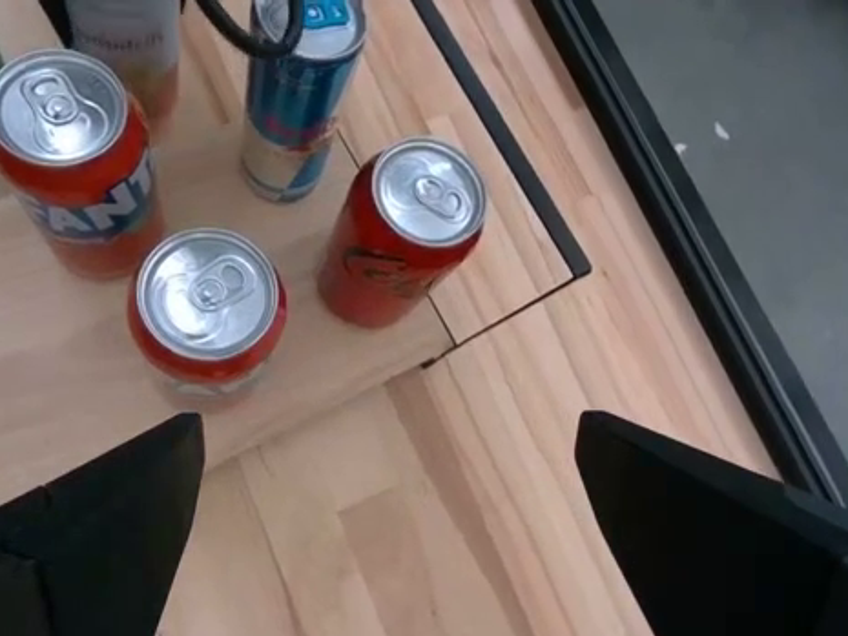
> Stitching this image onto the right end of a panorama, would the silver-topped can at [206, 299] sit nearer the stitch line than the far edge?
yes
> Which direction word would mislead someone about where the red can at [409, 225] is relative to the silver-topped can at [206, 299], right or left?
left
